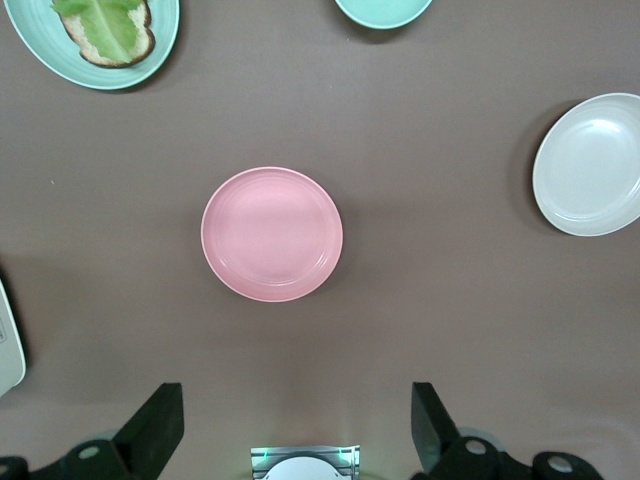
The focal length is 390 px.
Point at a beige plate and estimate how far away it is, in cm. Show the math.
Position in the image: (589, 165)
Edge pixels: (585, 100), (585, 236)
Apparent size = 236 - 100 = 136 px
Physical size ≈ 19.4 cm
Distance = focal length * physical size / apparent size = 390 * 19.4 / 136 = 55.6 cm
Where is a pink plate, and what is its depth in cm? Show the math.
Position in the image: (272, 235)
Edge pixels: (201, 235), (343, 235)
Apparent size = 343 - 201 = 142 px
Physical size ≈ 20.0 cm
Distance = focal length * physical size / apparent size = 390 * 20.0 / 142 = 54.9 cm
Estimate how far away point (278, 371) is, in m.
0.642
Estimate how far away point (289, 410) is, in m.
0.666
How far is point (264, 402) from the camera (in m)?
0.659
